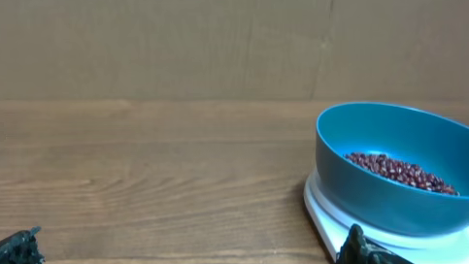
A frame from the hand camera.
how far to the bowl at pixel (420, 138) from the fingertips The distance from the fingertips to the bowl at pixel (420, 138) is 36.2 centimetres.
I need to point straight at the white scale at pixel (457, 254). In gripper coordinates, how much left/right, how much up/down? The alignment correction needed for the white scale at pixel (457, 254) in the gripper frame is 23.6 centimetres right and 14.4 centimetres down.
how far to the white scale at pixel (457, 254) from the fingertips The distance from the fingertips to the white scale at pixel (457, 254) is 30.7 centimetres.
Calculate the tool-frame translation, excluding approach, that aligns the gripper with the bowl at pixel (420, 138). The sideways and vertical offset from the gripper's axis to the bowl at pixel (420, 138) is 25.4 centimetres right and 8.2 centimetres down.
